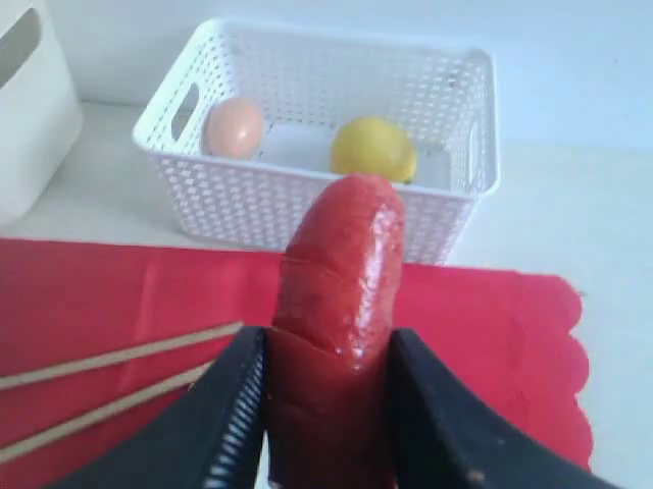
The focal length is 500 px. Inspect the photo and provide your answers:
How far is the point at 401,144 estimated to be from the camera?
352mm

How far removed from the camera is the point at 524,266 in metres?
0.351

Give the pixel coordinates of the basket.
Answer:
(307, 204)

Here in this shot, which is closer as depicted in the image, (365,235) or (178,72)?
(365,235)

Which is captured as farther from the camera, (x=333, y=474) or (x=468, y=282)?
(x=468, y=282)

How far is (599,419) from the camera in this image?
28.8cm

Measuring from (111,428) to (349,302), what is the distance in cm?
23.6

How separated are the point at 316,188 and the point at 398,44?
14.5cm

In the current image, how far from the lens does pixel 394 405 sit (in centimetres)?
8.2

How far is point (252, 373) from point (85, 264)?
0.288 metres

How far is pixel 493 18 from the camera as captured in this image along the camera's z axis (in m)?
0.352

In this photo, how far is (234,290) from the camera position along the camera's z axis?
1.070 feet

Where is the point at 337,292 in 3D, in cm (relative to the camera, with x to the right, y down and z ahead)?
(0.2, 1.3, 9.7)

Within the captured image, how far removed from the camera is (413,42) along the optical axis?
0.361m

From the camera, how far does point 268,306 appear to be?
32.1 centimetres

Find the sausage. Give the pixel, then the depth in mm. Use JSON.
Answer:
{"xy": [347, 265], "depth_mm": 99}

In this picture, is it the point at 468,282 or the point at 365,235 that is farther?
the point at 468,282

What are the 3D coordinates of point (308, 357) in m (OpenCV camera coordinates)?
(-0.003, 0.025, 0.096)

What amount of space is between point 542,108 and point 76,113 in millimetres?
378
